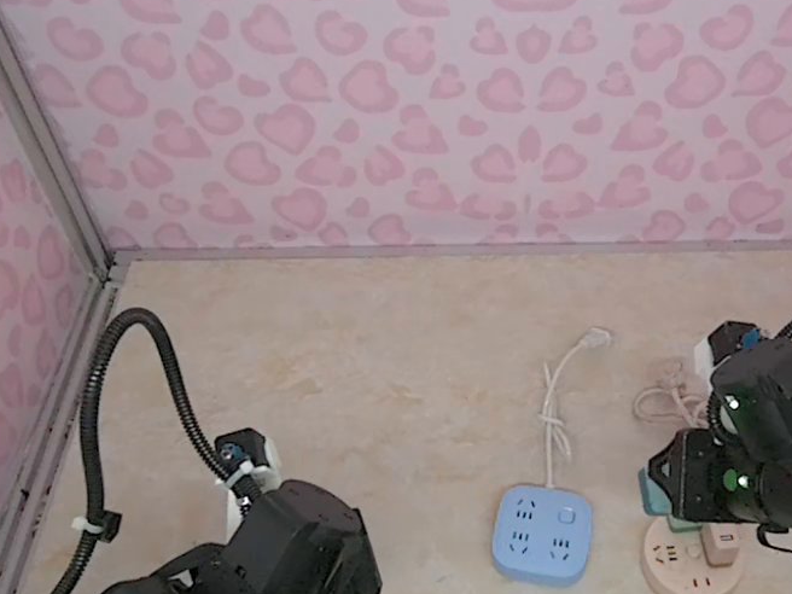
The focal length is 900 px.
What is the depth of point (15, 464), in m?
1.080
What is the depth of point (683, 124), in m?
1.121
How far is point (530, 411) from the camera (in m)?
1.054
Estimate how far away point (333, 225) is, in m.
1.235
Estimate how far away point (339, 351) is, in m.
1.131
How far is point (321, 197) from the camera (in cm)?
120.1
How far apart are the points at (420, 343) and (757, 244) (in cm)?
49.2
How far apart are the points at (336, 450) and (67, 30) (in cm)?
55.9
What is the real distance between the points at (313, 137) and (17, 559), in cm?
59.0
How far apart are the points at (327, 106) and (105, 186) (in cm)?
32.8
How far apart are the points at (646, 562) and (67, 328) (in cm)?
81.2
